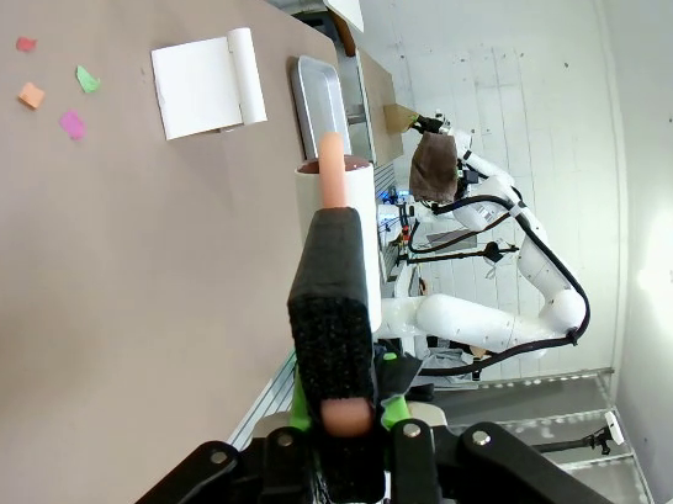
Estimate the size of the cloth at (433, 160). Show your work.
Actual size ~ 16.0 cm
Opposite edges: (433, 133), (433, 201)
Size in pixels = 201 - 133 = 68 px
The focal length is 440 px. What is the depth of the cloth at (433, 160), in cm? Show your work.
Distance from the camera = focal length * actual size / size in pixels = 440 * 16.0 / 68 = 103.5 cm
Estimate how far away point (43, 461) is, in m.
0.250
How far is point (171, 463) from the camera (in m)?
0.395
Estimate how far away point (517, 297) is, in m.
4.144
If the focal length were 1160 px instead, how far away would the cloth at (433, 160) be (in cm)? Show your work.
Distance from the camera = focal length * actual size / size in pixels = 1160 * 16.0 / 68 = 272.9 cm
